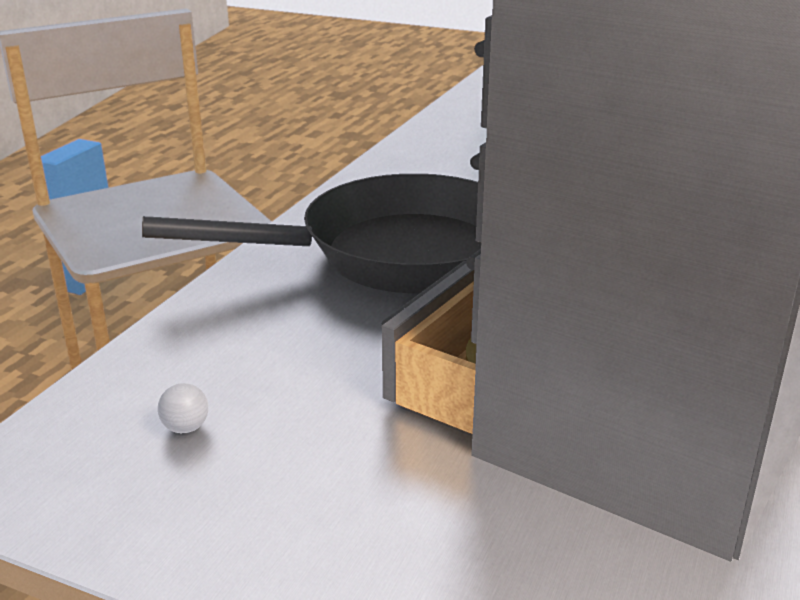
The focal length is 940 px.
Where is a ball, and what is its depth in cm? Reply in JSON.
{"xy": [183, 408], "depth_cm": 73.2}
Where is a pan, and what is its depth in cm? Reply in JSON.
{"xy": [366, 229], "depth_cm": 108.2}
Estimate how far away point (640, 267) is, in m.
0.579
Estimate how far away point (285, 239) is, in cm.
98.1
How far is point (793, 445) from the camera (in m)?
0.729
